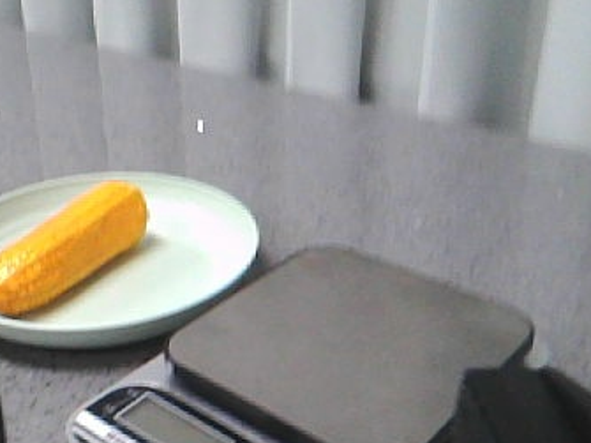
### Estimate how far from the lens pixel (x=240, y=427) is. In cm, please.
38.1

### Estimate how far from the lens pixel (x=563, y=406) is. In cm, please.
10.0

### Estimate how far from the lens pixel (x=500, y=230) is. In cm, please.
61.3

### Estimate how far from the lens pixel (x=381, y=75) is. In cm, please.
86.7

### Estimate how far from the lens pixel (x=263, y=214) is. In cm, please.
62.7

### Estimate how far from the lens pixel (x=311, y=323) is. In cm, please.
43.3

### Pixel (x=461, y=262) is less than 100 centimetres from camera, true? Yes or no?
Yes.

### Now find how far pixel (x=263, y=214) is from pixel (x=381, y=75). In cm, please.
29.7

